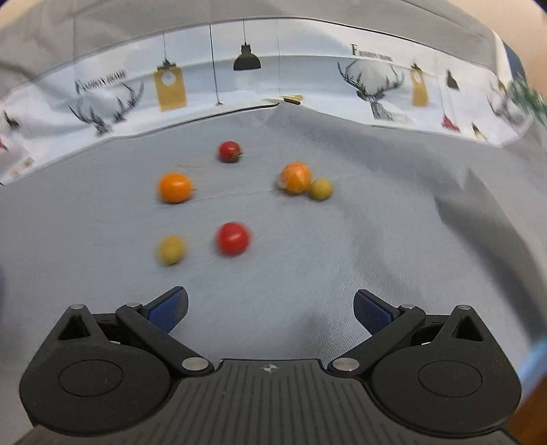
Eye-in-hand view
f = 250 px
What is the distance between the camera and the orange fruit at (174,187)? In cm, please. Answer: around 26.7 centimetres
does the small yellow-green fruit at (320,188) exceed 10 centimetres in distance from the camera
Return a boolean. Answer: true
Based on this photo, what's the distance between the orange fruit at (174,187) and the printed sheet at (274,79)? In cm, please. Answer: around 36.5 centimetres
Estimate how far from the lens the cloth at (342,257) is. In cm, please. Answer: around 22.9 centimetres
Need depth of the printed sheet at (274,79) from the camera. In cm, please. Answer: around 48.0 centimetres
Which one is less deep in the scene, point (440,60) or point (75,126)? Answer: point (75,126)
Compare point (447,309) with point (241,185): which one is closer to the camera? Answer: point (447,309)
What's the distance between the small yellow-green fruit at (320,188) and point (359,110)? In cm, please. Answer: around 33.8 centimetres
